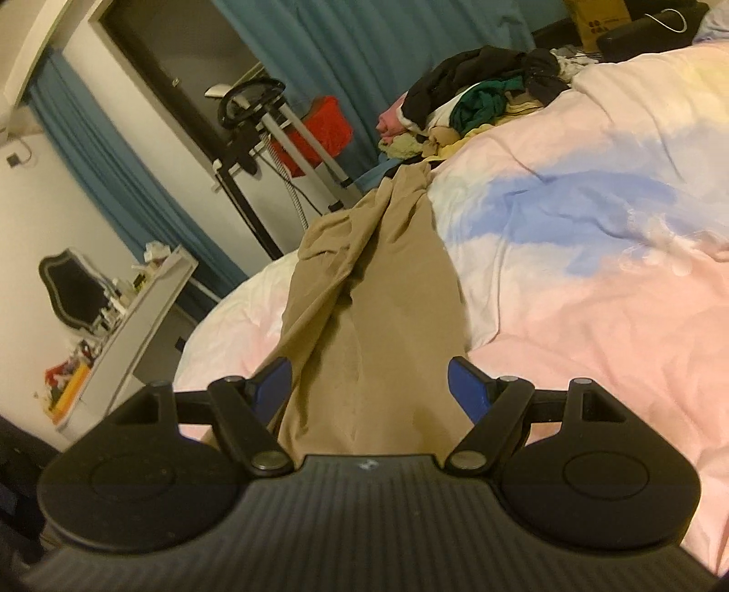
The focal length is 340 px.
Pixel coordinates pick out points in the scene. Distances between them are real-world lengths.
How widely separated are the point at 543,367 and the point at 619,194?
0.701 ft

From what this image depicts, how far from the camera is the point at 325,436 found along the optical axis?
29.1 cm

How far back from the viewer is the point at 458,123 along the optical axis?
0.993m

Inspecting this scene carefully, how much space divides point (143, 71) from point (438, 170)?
1.872 metres

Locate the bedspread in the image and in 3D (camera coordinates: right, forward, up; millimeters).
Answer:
(592, 273), at (197, 253, 9)

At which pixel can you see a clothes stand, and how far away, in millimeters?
(291,150), 983 millimeters

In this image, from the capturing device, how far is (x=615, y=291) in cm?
22.6

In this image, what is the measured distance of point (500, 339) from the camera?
27.0cm

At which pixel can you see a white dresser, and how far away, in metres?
(137, 319), 1.204 metres

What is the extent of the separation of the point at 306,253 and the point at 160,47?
1775 mm

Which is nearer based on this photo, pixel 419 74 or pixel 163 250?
pixel 419 74

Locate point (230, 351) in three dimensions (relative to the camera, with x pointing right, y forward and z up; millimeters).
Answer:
(-239, 535, -116)

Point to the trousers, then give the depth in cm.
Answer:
(378, 309), 37.8 cm

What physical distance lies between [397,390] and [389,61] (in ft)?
4.632

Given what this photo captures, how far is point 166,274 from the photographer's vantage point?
1473mm

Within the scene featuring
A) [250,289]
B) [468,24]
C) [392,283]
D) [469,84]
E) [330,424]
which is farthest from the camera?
[468,24]

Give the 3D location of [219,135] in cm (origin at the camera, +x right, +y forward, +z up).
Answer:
(-82.8, 159.6, 81.6)

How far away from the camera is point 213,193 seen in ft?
5.438

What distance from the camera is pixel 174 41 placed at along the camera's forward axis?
1247mm

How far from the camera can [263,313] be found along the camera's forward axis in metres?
0.564

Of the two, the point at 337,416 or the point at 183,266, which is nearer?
the point at 337,416
